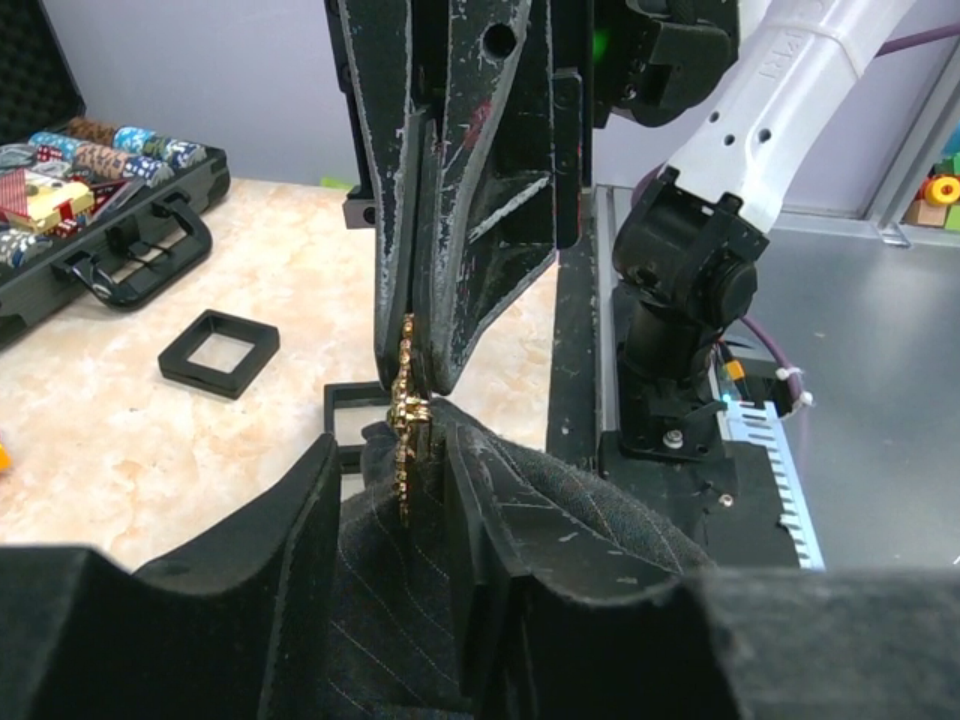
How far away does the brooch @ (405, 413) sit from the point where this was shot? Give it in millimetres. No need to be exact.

roughly 129 millimeters

